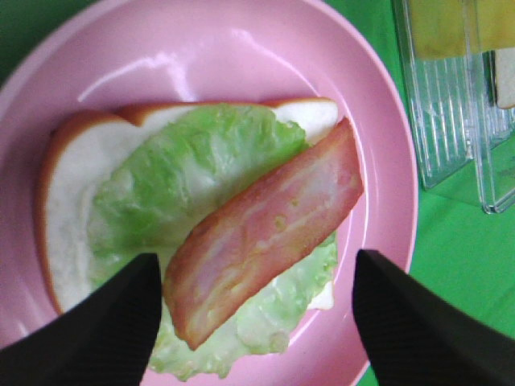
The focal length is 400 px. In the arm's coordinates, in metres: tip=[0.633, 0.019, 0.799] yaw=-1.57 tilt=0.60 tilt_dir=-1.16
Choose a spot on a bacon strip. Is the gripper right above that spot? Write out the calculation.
Bacon strip: at (270, 225)
Spot straight below the gripper: (212, 252)
Error right in the picture ~ 0.029 m
Error up in the picture ~ 0.006 m
Picture right, in the arm's axes = (cos(yaw), sin(yaw)) = (cos(-1.57), sin(-1.57)) = (0.001, -1.000)
Picture up, in the arm's axes = (-sin(yaw), cos(yaw)) = (1.000, 0.001)
Move = error right * picture right + error up * picture up = 0.029 * (0.001, -1.000) + 0.006 * (1.000, 0.001) = (0.006, -0.029) m
Target = tip + move = (0.633, 0.019) + (0.006, -0.029) = (0.639, -0.010) m
Length of the move = sqrt(0.006**2 + (-0.029)**2) = 0.030 m
Lined up (within 0.02 m)? 0.030 >= 0.02, so no
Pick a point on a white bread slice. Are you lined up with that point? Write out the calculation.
White bread slice: at (90, 145)
Spot straight below the gripper: (212, 252)
Error right in the picture ~ -0.036 m
Error up in the picture ~ 0.039 m
Picture right, in the arm's axes = (cos(yaw), sin(yaw)) = (cos(-1.57), sin(-1.57)) = (0.001, -1.000)
Picture up, in the arm's axes = (-sin(yaw), cos(yaw)) = (1.000, 0.001)
Move = error right * picture right + error up * picture up = -0.036 * (0.001, -1.000) + 0.039 * (1.000, 0.001) = (0.039, 0.036) m
Target = tip + move = (0.633, 0.019) + (0.039, 0.036) = (0.672, 0.055) m
Length of the move = sqrt(0.039**2 + 0.036**2) = 0.053 m
Lined up (within 0.02 m)? 0.053 >= 0.02, so no
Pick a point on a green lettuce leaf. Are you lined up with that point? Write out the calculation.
Green lettuce leaf: at (210, 154)
Spot straight below the gripper: (212, 252)
Error right in the picture ~ 0.005 m
Error up in the picture ~ 0.035 m
Picture right, in the arm's axes = (cos(yaw), sin(yaw)) = (cos(-1.57), sin(-1.57)) = (0.001, -1.000)
Picture up, in the arm's axes = (-sin(yaw), cos(yaw)) = (1.000, 0.001)
Move = error right * picture right + error up * picture up = 0.005 * (0.001, -1.000) + 0.035 * (1.000, 0.001) = (0.035, -0.005) m
Target = tip + move = (0.633, 0.019) + (0.035, -0.005) = (0.668, 0.014) m
Length of the move = sqrt(0.035**2 + (-0.005)**2) = 0.035 m
Lined up (within 0.02 m)? 0.035 >= 0.02, so no
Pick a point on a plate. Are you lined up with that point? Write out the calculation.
Plate: at (125, 51)
Spot straight below the gripper: (212, 252)
Error right in the picture ~ -0.022 m
Error up in the picture ~ 0.072 m
Picture right, in the arm's axes = (cos(yaw), sin(yaw)) = (cos(-1.57), sin(-1.57)) = (0.001, -1.000)
Picture up, in the arm's axes = (-sin(yaw), cos(yaw)) = (1.000, 0.001)
Move = error right * picture right + error up * picture up = -0.022 * (0.001, -1.000) + 0.072 * (1.000, 0.001) = (0.072, 0.022) m
Target = tip + move = (0.633, 0.019) + (0.072, 0.022) = (0.705, 0.041) m
Length of the move = sqrt(0.072**2 + 0.022**2) = 0.075 m
Lined up (within 0.02 m)? 0.075 >= 0.02, so no
